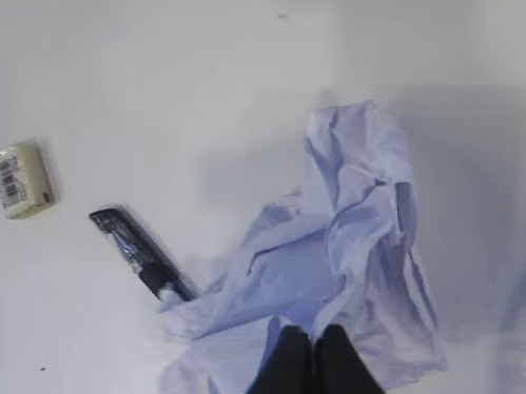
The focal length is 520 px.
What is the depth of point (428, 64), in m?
0.203
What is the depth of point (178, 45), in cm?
23.7
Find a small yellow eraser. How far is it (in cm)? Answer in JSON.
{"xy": [20, 173], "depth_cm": 25.2}
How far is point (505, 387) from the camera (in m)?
0.195
